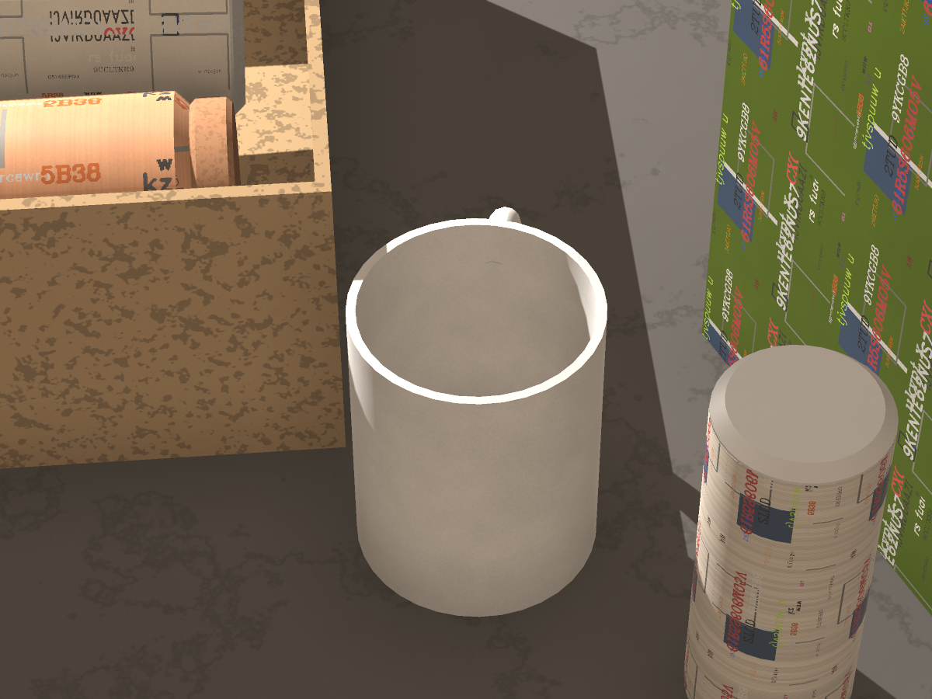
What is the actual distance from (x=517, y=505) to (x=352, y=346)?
7.3 cm

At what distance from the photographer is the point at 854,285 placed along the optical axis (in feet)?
2.647

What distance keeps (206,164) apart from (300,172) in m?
0.102

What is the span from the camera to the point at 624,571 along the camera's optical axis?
2.792 ft

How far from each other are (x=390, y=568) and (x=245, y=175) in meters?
0.208

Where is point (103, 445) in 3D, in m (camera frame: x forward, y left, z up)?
(0.879, 0.124, -0.033)

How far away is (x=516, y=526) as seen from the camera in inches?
31.82

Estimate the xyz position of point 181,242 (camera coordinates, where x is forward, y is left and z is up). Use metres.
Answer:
(0.814, 0.090, 0.034)

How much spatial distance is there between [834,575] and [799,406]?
53 mm

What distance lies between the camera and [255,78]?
1022mm

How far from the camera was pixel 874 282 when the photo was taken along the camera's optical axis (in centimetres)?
79.5

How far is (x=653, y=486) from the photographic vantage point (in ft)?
2.876

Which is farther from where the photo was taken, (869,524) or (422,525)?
(422,525)

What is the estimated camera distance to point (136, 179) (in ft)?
2.884

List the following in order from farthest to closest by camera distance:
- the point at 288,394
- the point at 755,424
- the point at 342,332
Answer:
1. the point at 342,332
2. the point at 288,394
3. the point at 755,424

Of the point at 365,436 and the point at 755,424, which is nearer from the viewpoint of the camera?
the point at 755,424

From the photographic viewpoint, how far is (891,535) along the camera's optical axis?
843 mm
